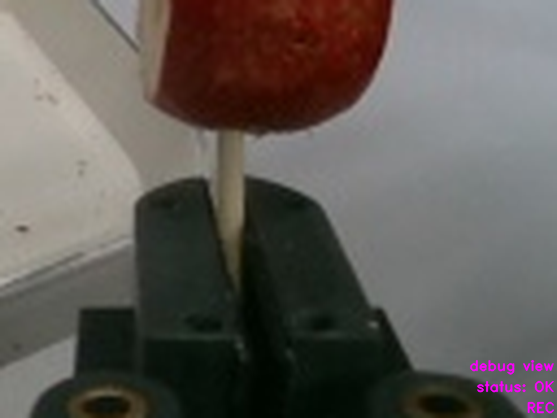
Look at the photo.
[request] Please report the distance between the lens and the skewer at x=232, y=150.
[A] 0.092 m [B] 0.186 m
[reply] [A]
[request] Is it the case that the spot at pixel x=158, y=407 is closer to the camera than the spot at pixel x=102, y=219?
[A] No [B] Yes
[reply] [B]
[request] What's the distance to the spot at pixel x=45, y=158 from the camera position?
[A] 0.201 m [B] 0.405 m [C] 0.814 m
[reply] [A]
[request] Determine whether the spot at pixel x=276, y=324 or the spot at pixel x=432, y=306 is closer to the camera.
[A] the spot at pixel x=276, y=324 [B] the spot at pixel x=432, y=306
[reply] [A]
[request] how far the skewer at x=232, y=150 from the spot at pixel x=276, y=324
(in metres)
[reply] 0.020 m
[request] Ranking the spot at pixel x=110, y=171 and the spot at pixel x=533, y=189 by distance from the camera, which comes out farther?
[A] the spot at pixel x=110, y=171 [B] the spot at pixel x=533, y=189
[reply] [B]
